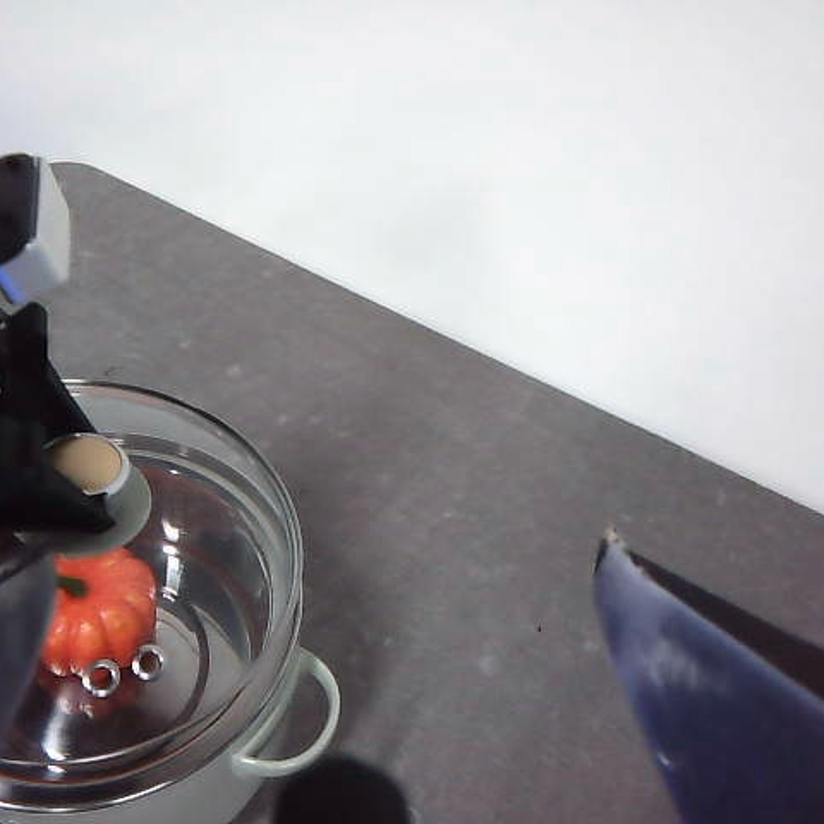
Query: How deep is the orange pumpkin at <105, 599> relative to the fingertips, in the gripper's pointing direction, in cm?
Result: 26.8
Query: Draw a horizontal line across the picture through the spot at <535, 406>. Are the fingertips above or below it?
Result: below
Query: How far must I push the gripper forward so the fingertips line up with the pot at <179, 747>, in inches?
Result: 7.2
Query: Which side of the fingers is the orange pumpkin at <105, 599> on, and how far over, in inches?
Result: 5.1 to the left
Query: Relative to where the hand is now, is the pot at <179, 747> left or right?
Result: left
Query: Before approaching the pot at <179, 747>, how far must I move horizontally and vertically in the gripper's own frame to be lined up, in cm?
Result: 7.3 to the left, 22.4 down
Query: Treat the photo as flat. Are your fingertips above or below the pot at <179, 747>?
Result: above
